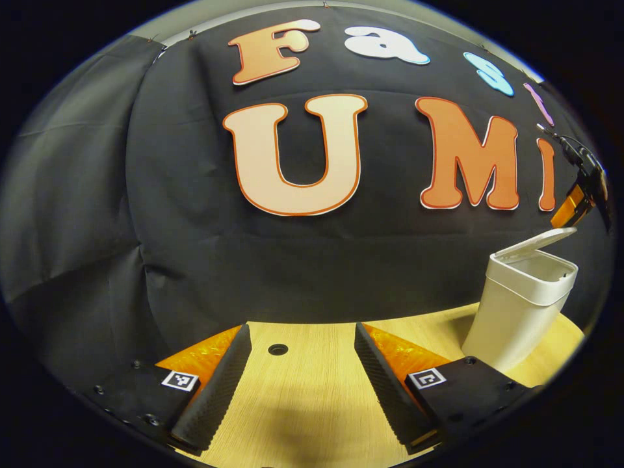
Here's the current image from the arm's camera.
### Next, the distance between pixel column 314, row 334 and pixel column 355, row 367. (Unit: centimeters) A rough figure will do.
My estimate is 19 cm.

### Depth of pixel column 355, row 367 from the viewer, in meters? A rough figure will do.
0.40 m.

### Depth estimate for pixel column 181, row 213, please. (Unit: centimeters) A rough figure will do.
Close to 41 cm.

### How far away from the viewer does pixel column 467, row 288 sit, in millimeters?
About 452 mm.

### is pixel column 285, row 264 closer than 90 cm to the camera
Yes.

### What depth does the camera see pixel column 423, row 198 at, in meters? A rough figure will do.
0.39 m.

